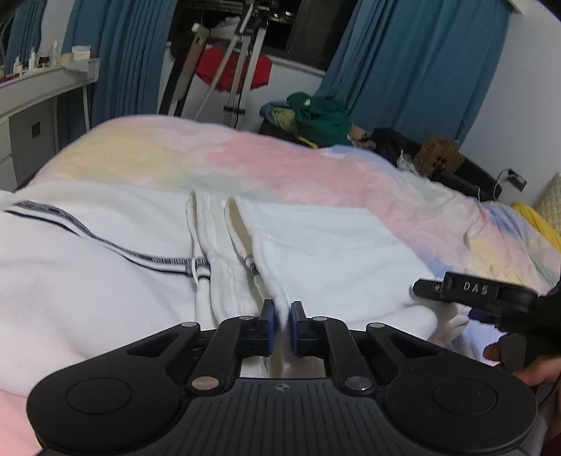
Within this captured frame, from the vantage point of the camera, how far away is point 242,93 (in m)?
1.086

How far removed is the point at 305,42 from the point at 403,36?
0.730 metres

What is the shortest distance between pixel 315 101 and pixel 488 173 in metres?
1.377

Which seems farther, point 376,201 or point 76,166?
point 376,201

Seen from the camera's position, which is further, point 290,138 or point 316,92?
point 316,92

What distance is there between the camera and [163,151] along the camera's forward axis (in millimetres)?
422

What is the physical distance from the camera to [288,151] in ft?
1.907

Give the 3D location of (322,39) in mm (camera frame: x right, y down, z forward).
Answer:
(284, -1502, 1489)

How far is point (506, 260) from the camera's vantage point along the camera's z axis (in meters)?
0.586

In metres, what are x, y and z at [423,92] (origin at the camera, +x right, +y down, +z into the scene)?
(1.074, -1.160, 1.564)

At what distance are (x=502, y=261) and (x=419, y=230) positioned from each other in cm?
37.6

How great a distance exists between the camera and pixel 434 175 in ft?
4.215

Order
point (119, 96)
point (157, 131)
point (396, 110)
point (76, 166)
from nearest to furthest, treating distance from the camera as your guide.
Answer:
point (76, 166) → point (157, 131) → point (119, 96) → point (396, 110)

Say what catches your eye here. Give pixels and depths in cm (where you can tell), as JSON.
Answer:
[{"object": "white garment", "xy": [123, 274]}, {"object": "bed", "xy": [316, 168], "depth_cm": 56.9}]

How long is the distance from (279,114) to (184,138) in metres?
1.157

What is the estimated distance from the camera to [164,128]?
0.473 meters

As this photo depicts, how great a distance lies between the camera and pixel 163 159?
1.321 ft

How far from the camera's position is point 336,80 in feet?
4.948
